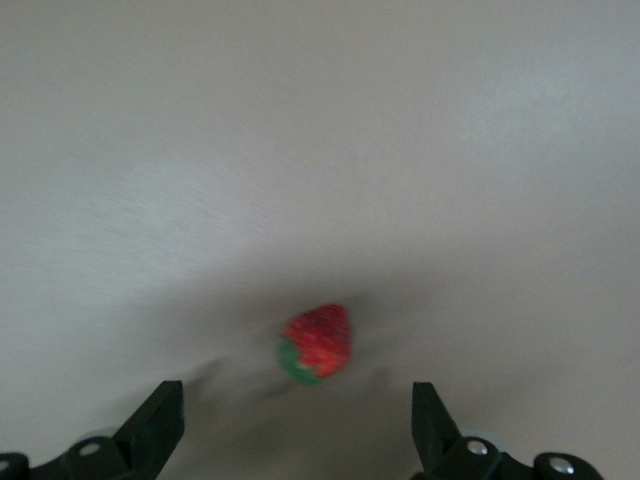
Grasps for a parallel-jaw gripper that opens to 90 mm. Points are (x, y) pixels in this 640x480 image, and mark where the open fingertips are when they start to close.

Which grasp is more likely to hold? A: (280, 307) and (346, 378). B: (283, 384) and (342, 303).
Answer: A

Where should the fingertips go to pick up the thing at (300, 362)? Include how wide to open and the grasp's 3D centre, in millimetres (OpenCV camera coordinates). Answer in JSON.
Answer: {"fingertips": [[261, 347], [363, 345]], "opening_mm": 50, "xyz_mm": [-4, 49, 185]}

